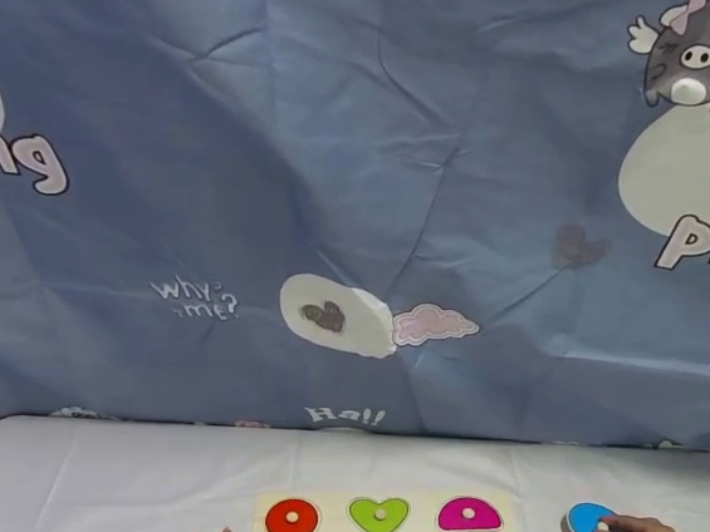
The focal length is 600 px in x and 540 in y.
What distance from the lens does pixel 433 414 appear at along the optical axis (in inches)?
28.10

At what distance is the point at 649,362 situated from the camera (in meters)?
0.59

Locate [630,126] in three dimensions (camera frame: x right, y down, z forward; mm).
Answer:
(204, -114, 447)

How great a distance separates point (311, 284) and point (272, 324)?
3.07 inches

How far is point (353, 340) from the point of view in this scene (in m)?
0.61

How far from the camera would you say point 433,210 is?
508 mm

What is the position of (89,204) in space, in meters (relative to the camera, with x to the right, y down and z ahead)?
(-0.223, -0.056, 0.542)

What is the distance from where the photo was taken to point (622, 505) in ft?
2.21

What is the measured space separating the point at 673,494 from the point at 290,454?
19.04 inches

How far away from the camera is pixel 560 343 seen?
22.51 inches

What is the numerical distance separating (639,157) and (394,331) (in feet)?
0.89

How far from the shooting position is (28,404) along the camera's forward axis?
74.0 cm

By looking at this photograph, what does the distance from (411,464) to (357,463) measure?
6.7cm

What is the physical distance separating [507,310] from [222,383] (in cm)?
34.9

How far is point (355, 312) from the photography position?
0.58 metres

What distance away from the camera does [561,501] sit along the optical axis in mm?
679

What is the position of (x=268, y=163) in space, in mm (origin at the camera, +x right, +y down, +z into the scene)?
(-61, -80, 456)

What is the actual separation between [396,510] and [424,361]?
202 millimetres
